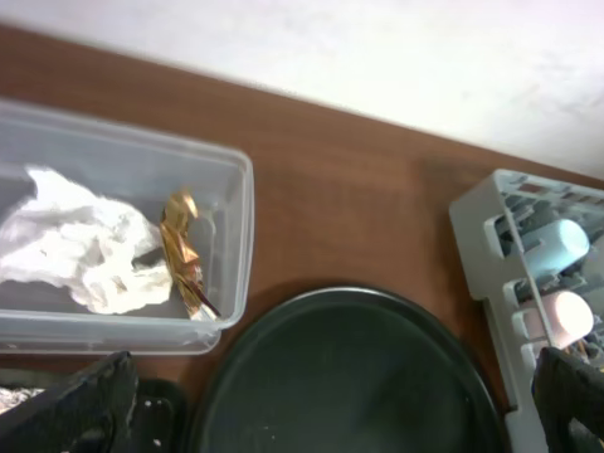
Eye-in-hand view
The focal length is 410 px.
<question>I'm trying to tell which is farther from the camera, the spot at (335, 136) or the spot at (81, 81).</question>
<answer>the spot at (335, 136)</answer>
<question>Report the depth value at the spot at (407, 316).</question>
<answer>~51.3 centimeters</answer>
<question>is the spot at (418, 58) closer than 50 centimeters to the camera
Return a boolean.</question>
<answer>false</answer>
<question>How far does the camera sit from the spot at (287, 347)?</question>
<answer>~45.4 centimeters</answer>
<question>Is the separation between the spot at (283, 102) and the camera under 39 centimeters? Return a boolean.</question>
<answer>false</answer>
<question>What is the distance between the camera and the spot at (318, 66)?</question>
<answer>~60.6 centimeters</answer>
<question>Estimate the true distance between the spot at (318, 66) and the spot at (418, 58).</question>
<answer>~14.8 centimeters</answer>
